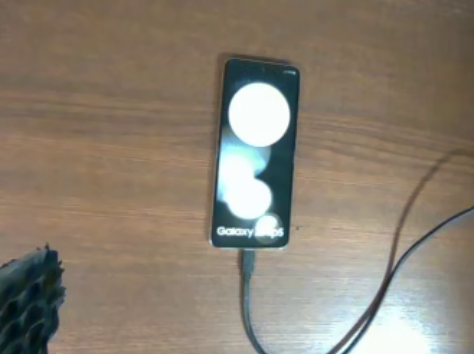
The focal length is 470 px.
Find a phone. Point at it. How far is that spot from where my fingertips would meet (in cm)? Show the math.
Where the fingertips would meet: at (282, 283), depth ≈ 9.5 cm
Phone: at (260, 105), depth ≈ 41.9 cm
Ahead = object depth - fingertip depth = 41.9 - 9.5 = 32.4 cm
Right of the fingertips ≈ -2.4 cm
Down from the fingertips ≈ -4.5 cm
Straight-line distance = √(ahead² + right² + down²) = √(32.4² + (-2.4)² + (-4.5)²) = 32.8 cm
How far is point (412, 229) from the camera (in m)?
0.465
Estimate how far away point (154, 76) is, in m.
0.398
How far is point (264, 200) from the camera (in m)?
0.415
